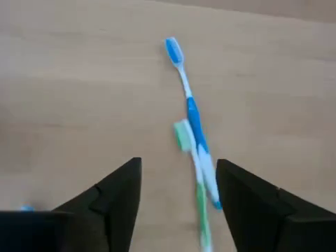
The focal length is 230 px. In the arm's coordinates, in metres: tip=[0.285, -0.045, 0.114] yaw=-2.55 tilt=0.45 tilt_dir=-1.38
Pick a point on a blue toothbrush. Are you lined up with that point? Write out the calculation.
Blue toothbrush: pixel (190, 115)
Spot straight below the gripper: (145, 154)
Error right in the picture ≈ 0.046 m
Error up in the picture ≈ 0.040 m
Picture right, in the arm's axes = (cos(yaw), sin(yaw)) = (cos(-2.55), sin(-2.55)) = (-0.830, -0.558)
Picture up, in the arm's axes = (-sin(yaw), cos(yaw)) = (0.558, -0.830)
Move = error right · picture right + error up · picture up = 0.046 · (-0.830, -0.558) + 0.040 · (0.558, -0.830) = (-0.016, -0.059) m
Target = tip + move = (0.285, -0.045) + (-0.016, -0.059) = (0.269, -0.104) m
Length of the move = √((-0.016)² + (-0.059)²) = 0.061 m
Lined up (within 0.02 m)? 0.061 ≥ 0.02, so no
